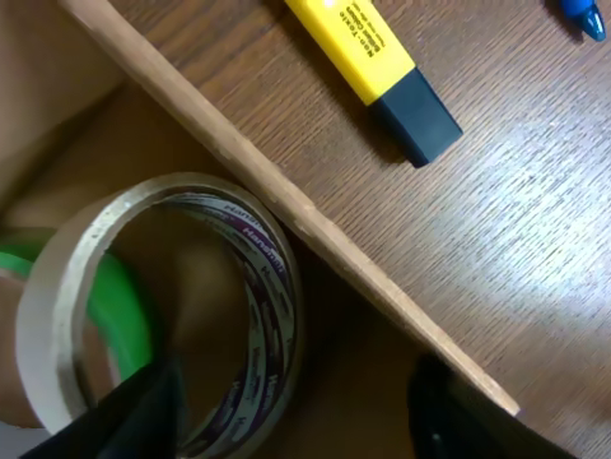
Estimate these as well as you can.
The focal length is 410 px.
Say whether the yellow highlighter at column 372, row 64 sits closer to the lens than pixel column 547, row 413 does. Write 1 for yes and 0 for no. 1
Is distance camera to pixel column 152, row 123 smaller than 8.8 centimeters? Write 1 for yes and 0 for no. 0
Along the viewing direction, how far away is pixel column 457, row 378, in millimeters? 78 millimeters
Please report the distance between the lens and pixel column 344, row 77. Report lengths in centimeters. 16.6 centimeters
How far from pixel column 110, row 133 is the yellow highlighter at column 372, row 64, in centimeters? 10.6 centimeters
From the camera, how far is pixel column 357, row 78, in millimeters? 161 millimeters
